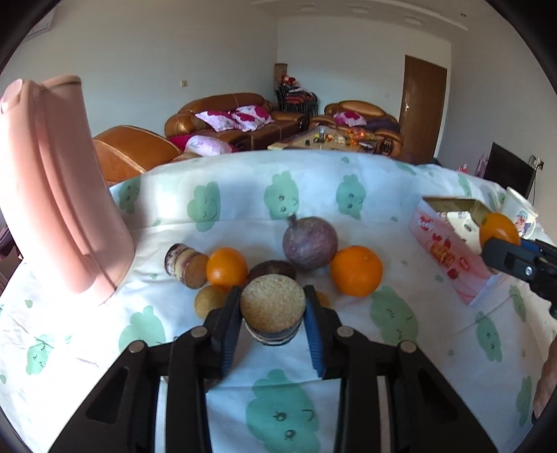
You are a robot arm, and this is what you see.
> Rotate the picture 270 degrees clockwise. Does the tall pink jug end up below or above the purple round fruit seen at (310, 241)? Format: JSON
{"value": "below"}
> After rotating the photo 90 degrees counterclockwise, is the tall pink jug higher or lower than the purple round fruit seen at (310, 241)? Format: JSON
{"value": "lower"}
